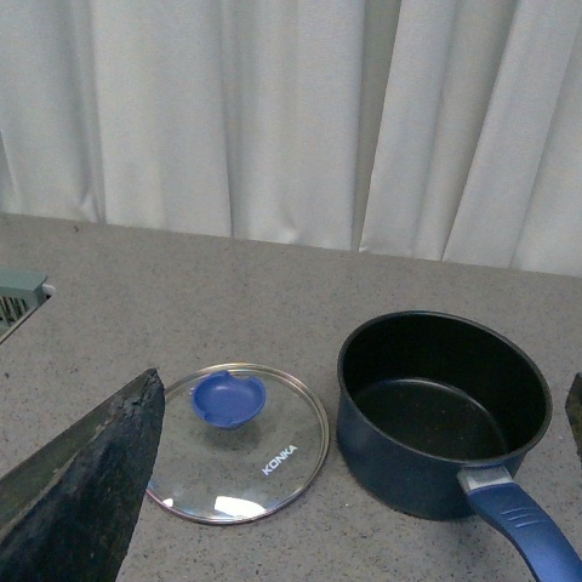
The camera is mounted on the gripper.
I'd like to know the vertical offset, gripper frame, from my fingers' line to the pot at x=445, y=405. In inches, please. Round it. 10in down
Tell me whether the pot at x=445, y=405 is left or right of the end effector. right
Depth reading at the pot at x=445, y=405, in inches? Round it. 18in
